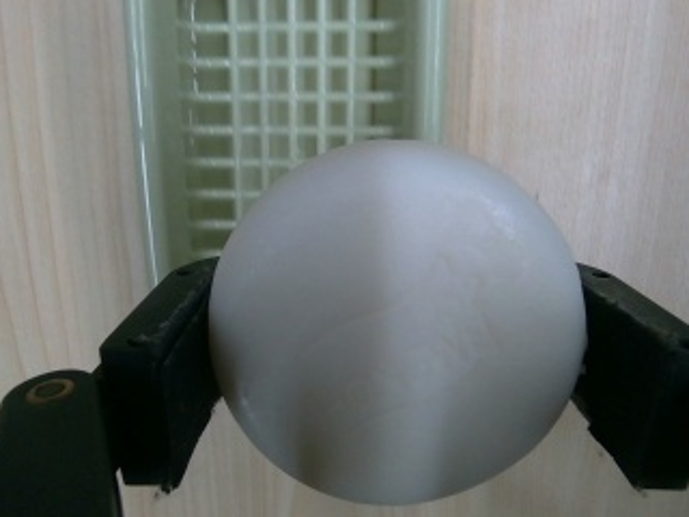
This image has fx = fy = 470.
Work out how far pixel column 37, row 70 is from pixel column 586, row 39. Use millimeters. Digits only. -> 184
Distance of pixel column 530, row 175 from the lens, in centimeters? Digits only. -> 15.6
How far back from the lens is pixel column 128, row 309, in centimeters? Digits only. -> 18.0
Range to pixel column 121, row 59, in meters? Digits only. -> 0.159
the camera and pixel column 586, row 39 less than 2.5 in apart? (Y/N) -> N
